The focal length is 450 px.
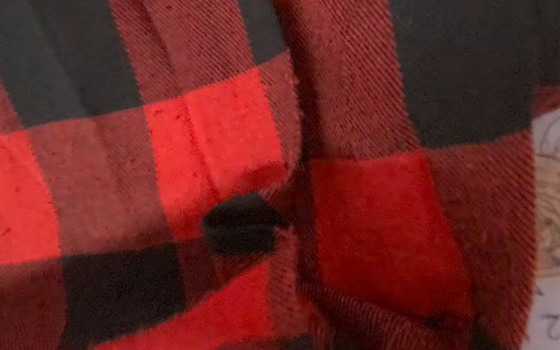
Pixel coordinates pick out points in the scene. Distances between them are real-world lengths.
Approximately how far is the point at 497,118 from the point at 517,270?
0.03 meters

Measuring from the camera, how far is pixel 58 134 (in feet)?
0.43

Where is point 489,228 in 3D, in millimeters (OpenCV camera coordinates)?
(47, 11, 99)

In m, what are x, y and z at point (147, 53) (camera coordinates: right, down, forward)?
(-0.035, -0.031, 0.121)

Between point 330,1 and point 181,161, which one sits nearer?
point 330,1

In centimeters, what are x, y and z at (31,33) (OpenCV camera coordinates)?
(-6.9, -3.8, 13.0)

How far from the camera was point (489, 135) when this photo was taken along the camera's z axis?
3.70 inches

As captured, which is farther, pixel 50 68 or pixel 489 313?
pixel 50 68

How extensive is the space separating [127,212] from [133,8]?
0.170 ft

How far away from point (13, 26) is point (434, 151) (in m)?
0.12

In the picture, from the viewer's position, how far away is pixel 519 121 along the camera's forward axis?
9.1 cm

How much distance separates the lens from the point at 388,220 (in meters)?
0.11

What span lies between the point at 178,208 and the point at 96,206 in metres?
0.03

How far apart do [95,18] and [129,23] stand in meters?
0.01

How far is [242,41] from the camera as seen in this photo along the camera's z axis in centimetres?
10.8

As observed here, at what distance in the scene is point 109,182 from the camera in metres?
0.13

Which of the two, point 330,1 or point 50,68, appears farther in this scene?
point 50,68

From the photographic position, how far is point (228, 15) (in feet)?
0.36

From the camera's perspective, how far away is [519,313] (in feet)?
0.33

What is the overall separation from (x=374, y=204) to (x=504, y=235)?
0.097 feet

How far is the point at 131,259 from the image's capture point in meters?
0.13
